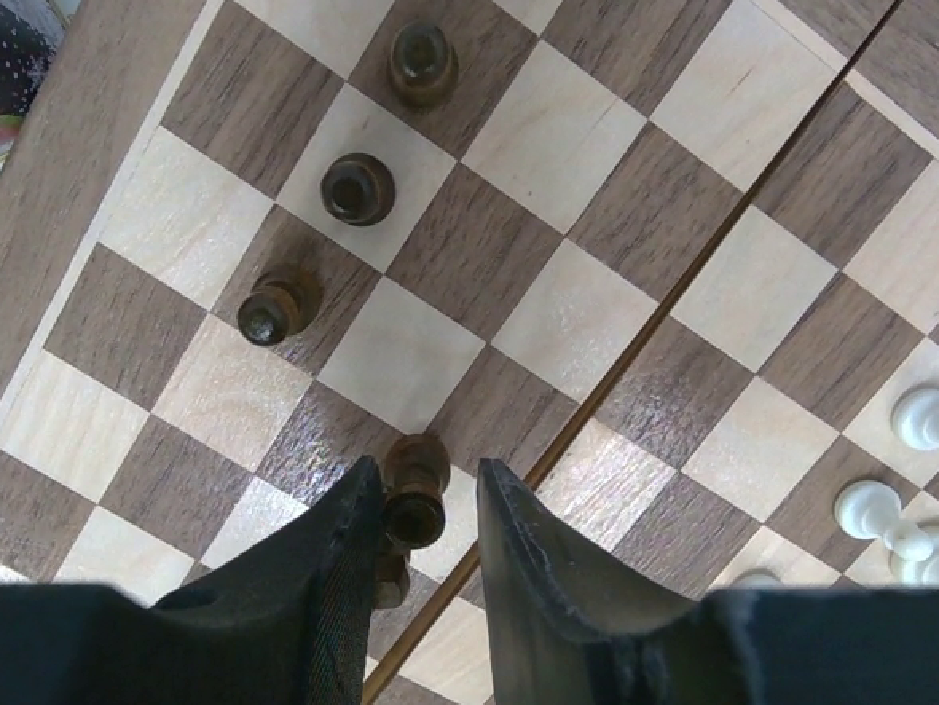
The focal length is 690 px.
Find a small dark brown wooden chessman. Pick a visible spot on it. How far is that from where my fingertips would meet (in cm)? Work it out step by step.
Where the fingertips would meet: pixel (429, 475), depth: about 14.9 cm
Small dark brown wooden chessman: pixel (359, 182), depth: about 13.1 cm
Ahead = object depth - fingertip depth = 13.1 - 14.9 = -1.8 cm
Right of the fingertips: about -1.3 cm
Down from the fingertips: about -5.8 cm
Straight-line distance = sqrt(ahead^2 + right^2 + down^2) = sqrt((-1.8)^2 + (-1.3)^2 + (-5.8)^2) = 6.2 cm
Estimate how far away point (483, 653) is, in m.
0.193
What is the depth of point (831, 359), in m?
0.169
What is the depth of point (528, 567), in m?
0.085
